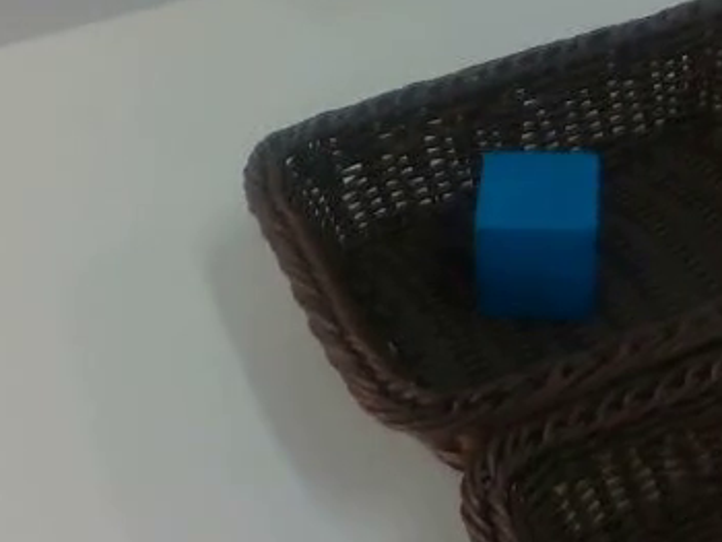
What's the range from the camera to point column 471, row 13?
About 74.3 cm
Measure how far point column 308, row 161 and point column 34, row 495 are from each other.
About 18.2 cm
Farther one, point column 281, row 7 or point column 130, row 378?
Point column 281, row 7
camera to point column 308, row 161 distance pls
About 56.1 cm
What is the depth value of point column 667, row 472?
About 45.7 cm
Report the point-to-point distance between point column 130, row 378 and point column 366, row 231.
About 12.4 cm
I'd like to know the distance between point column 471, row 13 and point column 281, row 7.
About 11.4 cm
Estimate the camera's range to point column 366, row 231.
About 58.1 cm
